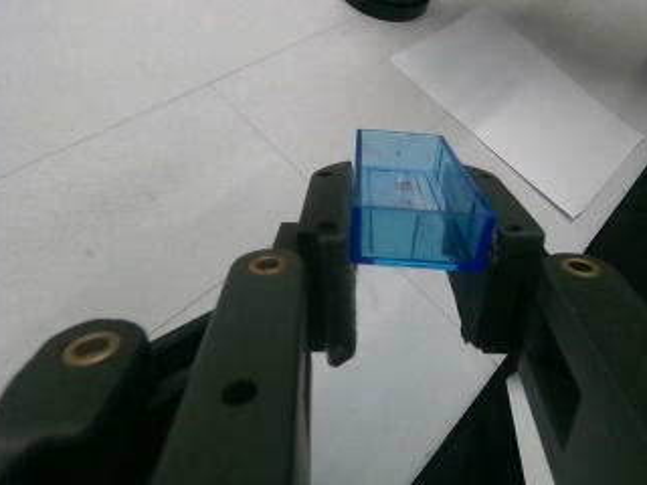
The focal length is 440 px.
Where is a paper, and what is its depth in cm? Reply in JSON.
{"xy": [476, 65], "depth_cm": 28.9}
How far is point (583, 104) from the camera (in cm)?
29.8
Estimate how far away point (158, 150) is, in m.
0.201
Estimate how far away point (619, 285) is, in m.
0.076
